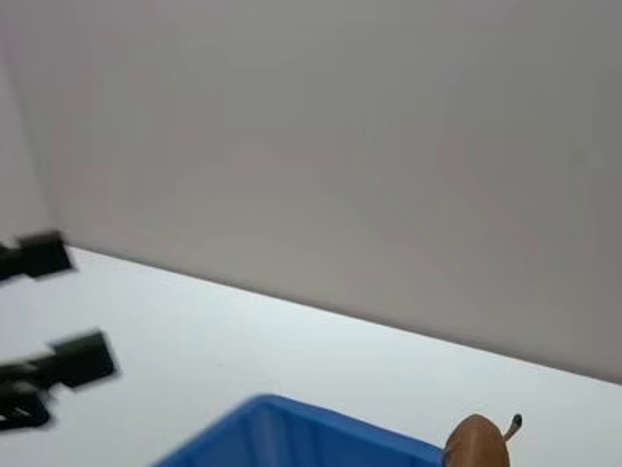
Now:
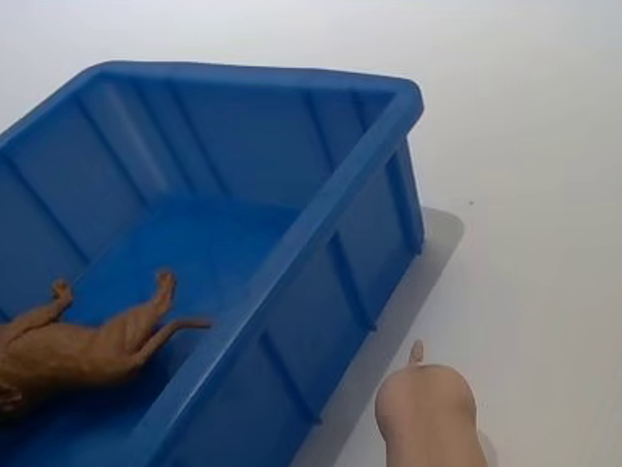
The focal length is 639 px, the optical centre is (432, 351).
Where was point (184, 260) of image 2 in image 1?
out of view
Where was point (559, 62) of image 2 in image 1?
[587, 436]
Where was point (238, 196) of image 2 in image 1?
out of view
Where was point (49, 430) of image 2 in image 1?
out of view
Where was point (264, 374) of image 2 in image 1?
out of view
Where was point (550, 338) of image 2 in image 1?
out of view
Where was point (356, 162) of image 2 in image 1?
out of view
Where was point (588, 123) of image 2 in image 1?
out of view
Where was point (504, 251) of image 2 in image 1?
out of view
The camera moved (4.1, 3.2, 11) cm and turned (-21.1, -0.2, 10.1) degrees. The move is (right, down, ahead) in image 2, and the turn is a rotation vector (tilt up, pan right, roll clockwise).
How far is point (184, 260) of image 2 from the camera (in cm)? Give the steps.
Same point in image 1: out of view, so can't triangulate
Estimated depth: about 30.6 cm
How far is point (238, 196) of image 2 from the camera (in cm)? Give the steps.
Same point in image 1: out of view, so can't triangulate
Estimated depth: about 32.5 cm
